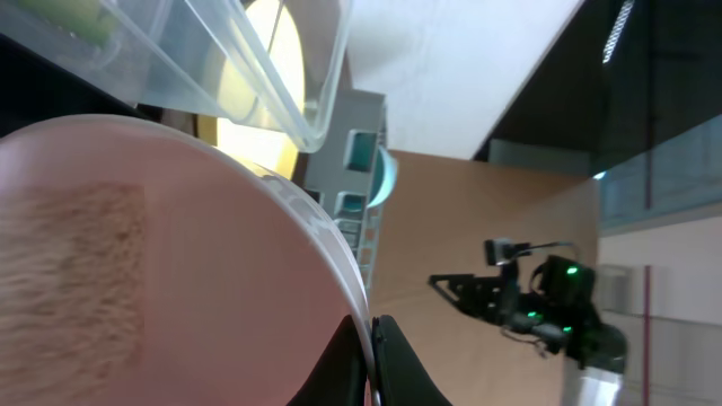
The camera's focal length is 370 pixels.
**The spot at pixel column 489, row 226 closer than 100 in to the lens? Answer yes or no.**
Yes

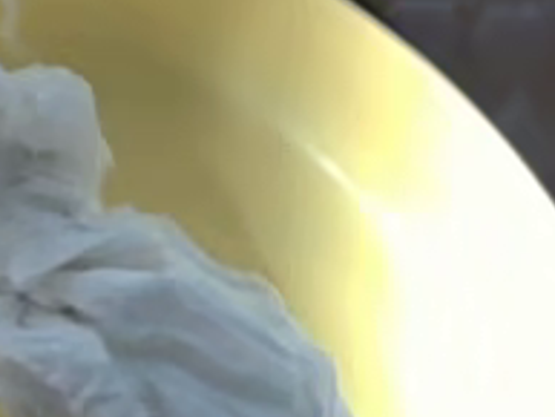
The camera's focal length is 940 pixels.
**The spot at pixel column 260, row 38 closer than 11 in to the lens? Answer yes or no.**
Yes

